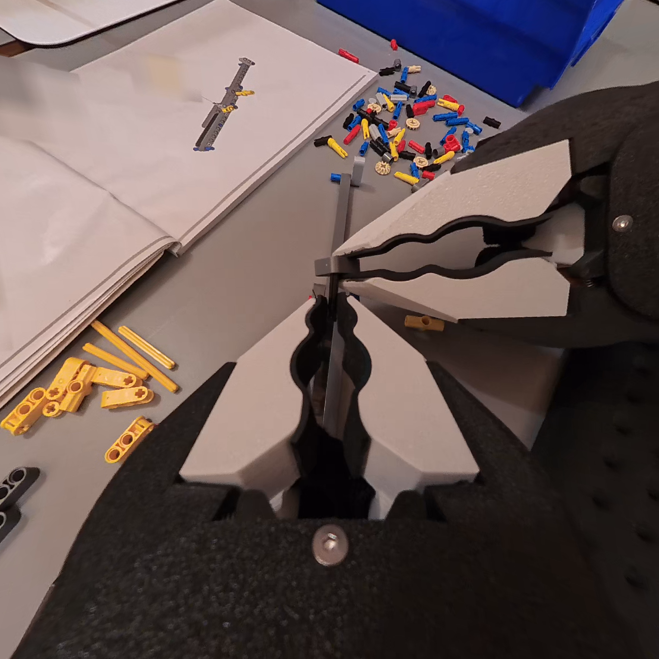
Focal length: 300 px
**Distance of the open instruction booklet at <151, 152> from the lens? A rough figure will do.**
23 cm.

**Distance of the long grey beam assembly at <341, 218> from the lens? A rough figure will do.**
22 cm.

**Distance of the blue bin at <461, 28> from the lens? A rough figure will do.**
29 cm.

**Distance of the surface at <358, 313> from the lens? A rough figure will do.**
12 cm.

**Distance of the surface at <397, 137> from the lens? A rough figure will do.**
27 cm.

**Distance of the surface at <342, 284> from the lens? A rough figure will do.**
15 cm.

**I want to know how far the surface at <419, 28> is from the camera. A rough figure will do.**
31 cm.

